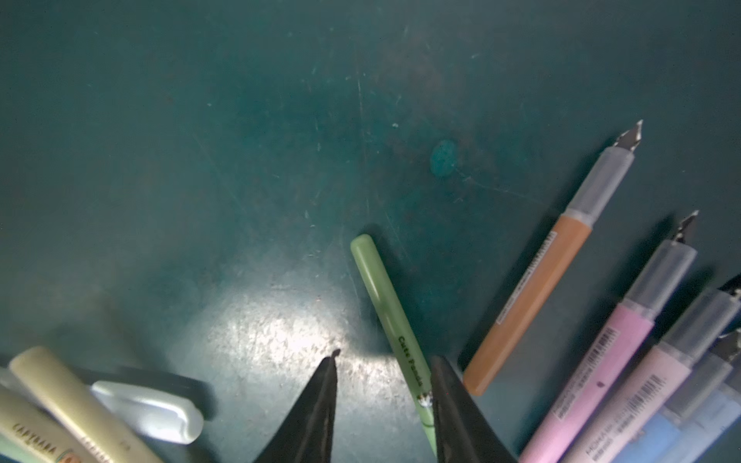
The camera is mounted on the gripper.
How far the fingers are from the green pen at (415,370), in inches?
0.9 in, roughly.
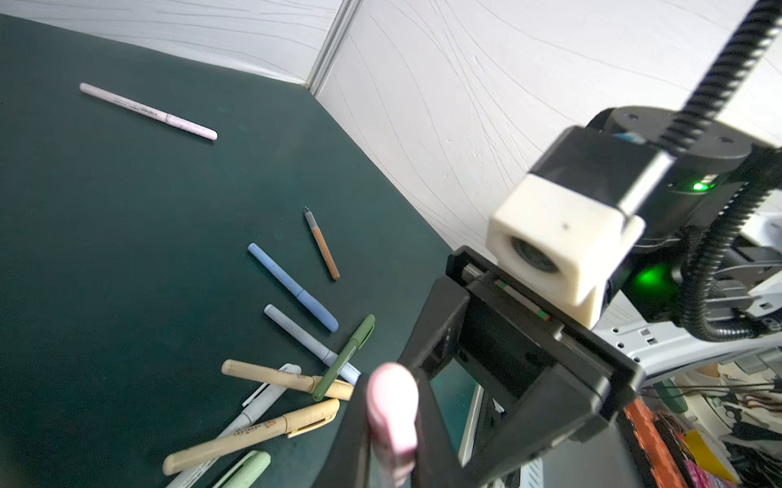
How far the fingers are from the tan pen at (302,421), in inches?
7.4 in, roughly.
